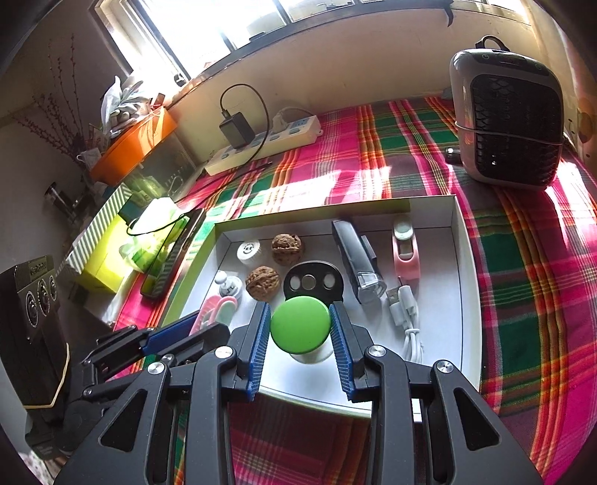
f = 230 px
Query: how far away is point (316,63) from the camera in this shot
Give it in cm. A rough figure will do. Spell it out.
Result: thirty-four centimetres
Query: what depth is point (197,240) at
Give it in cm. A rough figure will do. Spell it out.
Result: thirty-two centimetres
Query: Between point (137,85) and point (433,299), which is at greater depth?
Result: point (137,85)
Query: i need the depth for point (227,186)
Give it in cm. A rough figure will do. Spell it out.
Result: thirty-nine centimetres
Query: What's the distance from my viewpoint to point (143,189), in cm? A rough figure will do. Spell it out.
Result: forty-six centimetres
